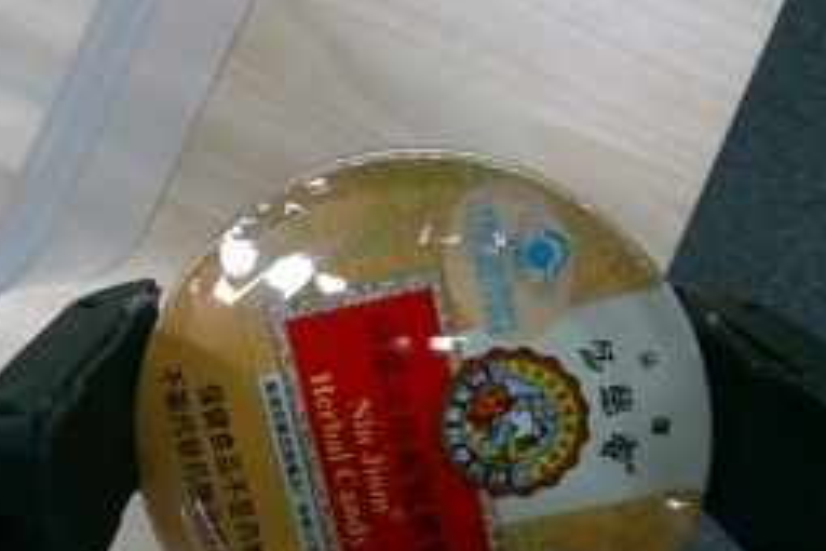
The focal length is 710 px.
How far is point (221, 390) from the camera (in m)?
0.07
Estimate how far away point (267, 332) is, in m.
0.07
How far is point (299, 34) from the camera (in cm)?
21.4
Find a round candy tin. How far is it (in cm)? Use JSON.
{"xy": [429, 422], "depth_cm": 7.4}
